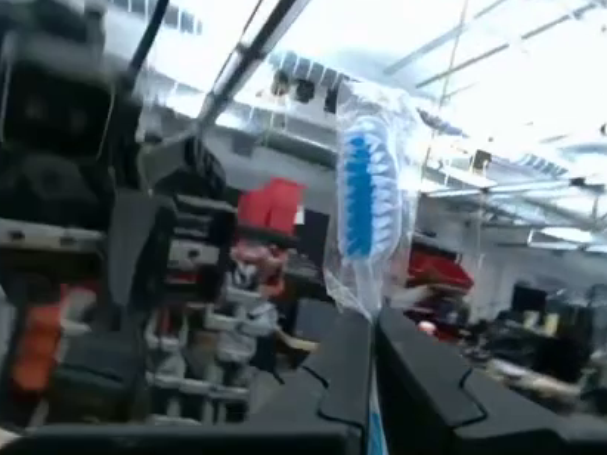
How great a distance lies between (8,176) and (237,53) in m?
3.169

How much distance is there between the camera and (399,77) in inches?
166.26

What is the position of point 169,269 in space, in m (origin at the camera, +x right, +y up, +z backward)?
(-0.071, -0.023, -0.255)

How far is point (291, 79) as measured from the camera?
4.629 meters

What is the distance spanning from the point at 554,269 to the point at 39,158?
5952 mm

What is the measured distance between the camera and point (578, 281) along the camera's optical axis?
5299 mm

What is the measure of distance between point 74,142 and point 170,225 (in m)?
0.060

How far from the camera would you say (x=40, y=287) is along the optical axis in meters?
0.231

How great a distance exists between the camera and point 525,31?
3303mm

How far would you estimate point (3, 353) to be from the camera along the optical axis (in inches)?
98.33

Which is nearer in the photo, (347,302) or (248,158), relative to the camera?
(347,302)

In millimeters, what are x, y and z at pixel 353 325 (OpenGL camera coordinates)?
(10, -19, -92)

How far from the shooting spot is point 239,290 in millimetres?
2135

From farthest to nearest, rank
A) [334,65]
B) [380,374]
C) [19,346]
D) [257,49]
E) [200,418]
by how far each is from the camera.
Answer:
[334,65] → [257,49] → [19,346] → [200,418] → [380,374]

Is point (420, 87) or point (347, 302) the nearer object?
point (347, 302)

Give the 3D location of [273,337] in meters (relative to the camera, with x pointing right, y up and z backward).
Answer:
(-0.134, -0.507, -2.177)

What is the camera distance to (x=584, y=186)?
15.577ft

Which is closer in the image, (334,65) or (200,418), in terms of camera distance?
(200,418)

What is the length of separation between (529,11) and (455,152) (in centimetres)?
186.8

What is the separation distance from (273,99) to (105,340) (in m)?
4.525

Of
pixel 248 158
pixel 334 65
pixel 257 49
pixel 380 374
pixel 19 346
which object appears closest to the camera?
pixel 380 374

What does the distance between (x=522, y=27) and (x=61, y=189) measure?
372.3cm

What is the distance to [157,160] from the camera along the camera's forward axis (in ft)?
1.557
